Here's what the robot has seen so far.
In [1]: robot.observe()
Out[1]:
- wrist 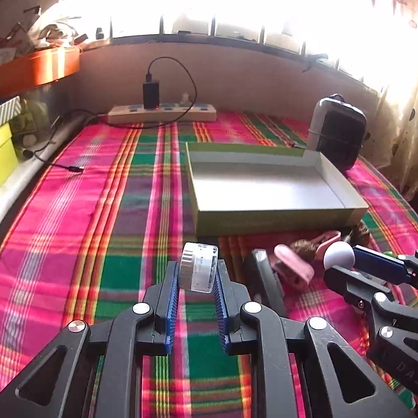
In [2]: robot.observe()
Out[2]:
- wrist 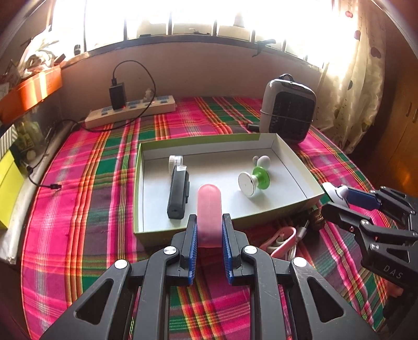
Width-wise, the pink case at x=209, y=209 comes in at 0.017 metres.
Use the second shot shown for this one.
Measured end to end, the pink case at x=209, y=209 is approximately 0.047 metres.
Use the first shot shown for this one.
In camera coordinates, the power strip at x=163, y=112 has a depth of 0.442 metres.
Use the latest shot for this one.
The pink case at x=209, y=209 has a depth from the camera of 0.111 metres.
